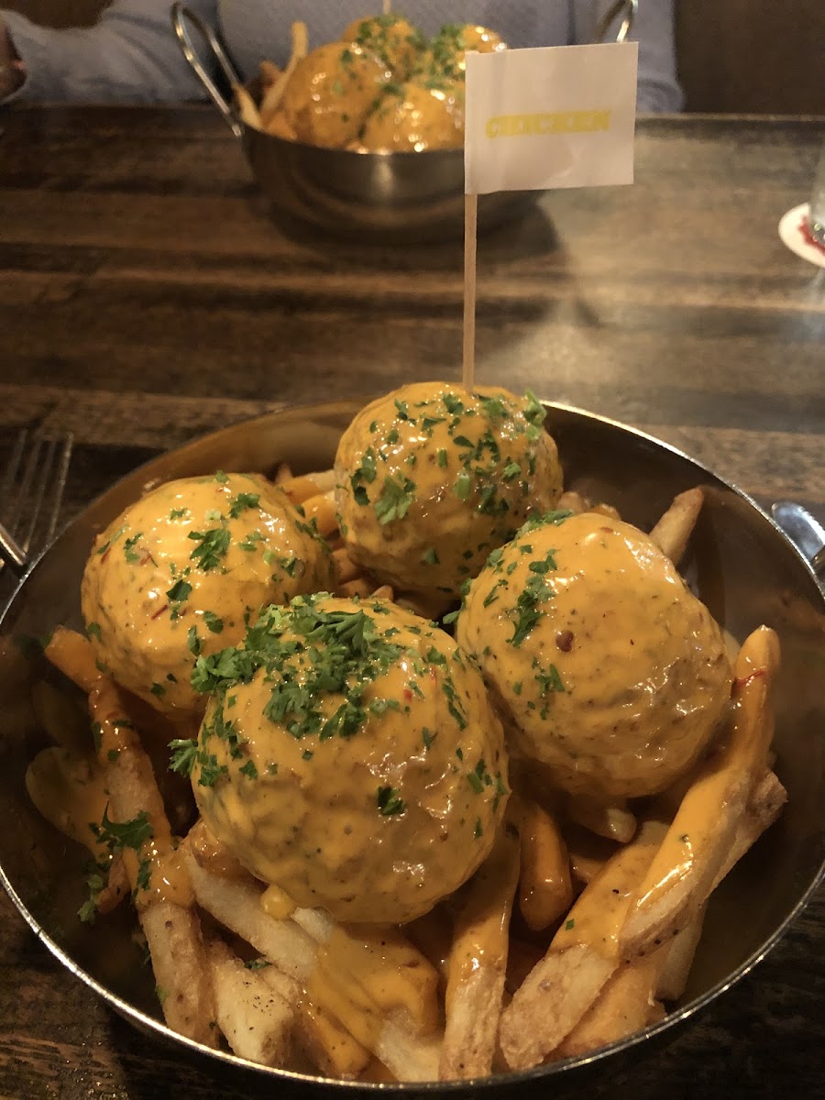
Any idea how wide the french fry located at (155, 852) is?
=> approx. 0.9 cm
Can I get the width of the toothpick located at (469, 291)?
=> approx. 0.2 cm
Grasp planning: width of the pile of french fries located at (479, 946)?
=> approx. 12.6 cm
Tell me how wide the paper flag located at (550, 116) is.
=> approx. 3.5 cm
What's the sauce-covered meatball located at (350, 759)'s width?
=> approx. 5.9 cm
